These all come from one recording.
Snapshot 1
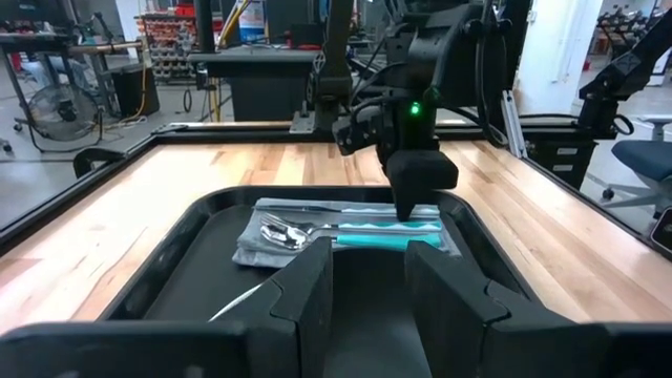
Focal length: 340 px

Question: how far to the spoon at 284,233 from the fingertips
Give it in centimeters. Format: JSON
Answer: {"answer_cm": 28}

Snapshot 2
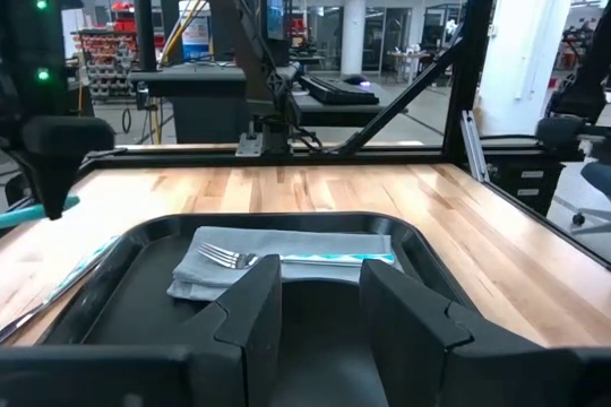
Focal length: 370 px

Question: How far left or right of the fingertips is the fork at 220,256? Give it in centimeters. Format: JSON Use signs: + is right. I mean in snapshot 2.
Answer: {"right_cm": -9}

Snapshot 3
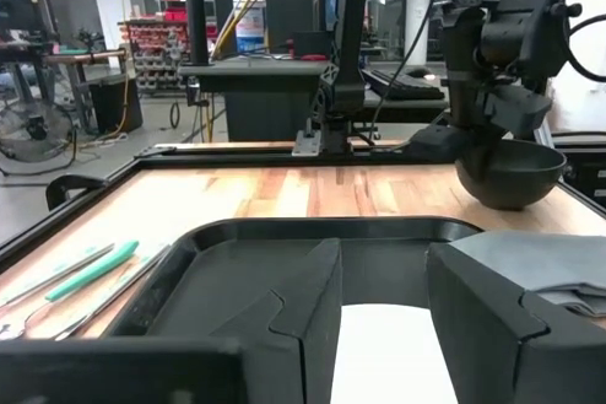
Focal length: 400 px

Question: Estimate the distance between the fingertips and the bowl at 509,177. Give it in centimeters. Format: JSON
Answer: {"answer_cm": 43}

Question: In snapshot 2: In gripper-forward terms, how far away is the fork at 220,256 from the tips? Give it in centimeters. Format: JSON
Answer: {"answer_cm": 27}

